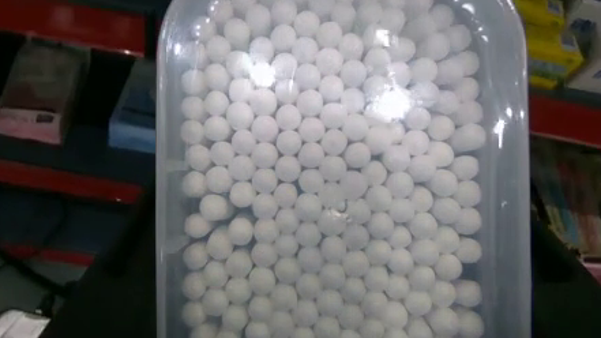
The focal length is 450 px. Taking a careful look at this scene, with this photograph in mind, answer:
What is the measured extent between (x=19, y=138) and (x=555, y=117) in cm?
81.1

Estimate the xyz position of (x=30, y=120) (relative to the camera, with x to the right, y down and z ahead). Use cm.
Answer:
(-46.7, -8.3, 74.6)

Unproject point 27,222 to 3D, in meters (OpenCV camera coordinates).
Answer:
(-0.685, 0.136, 1.085)

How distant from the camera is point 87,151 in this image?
777 mm

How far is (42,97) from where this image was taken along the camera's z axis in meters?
0.765

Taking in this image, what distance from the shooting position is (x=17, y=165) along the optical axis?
29.66 inches

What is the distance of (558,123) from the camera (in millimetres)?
444

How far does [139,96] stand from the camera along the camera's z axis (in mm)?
791

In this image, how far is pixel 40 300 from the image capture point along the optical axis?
112.0cm

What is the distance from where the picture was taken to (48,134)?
2.479 feet

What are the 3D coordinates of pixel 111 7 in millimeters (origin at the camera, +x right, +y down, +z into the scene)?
(-170, -144, 387)

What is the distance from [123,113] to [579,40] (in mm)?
671

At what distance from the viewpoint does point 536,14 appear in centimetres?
41.3

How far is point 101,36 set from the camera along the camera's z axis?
1.313 feet
